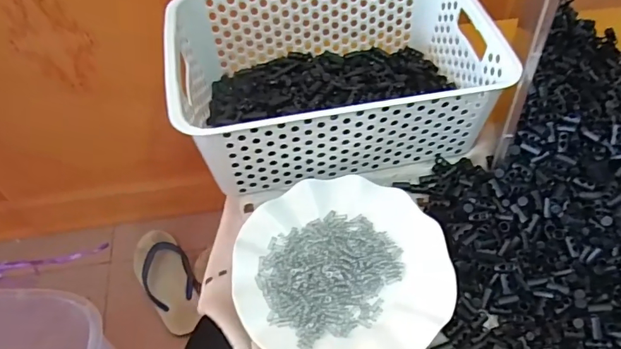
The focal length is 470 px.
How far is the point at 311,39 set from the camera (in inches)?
21.80

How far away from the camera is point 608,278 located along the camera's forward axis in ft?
1.274

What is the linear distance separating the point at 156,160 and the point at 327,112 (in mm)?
759

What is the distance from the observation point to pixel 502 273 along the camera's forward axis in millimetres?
390

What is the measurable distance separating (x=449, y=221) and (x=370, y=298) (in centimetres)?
10.2

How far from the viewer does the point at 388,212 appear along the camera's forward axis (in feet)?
1.447

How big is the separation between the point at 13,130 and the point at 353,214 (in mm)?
669

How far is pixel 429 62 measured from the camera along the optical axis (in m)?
0.560

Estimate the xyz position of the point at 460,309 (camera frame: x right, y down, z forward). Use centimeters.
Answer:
(12.8, 11.5, 38.9)

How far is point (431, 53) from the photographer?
0.568m

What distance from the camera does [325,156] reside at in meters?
0.445

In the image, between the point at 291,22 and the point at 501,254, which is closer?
the point at 501,254

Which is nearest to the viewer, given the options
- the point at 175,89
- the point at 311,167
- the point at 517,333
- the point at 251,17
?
the point at 517,333

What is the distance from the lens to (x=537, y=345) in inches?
14.09

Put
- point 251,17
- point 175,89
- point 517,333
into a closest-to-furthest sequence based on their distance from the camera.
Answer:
point 517,333, point 175,89, point 251,17

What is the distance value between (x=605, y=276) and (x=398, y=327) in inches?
7.38

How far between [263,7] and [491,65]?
25.0 cm

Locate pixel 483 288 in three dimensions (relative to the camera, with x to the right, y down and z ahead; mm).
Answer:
(151, 99, 398)

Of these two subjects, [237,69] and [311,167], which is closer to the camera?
[311,167]

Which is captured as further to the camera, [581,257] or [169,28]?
[169,28]

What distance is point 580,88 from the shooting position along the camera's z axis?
16.93 inches

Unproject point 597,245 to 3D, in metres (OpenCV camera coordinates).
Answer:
(0.249, 0.062, 0.390)

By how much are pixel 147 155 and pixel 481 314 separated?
83.9 centimetres
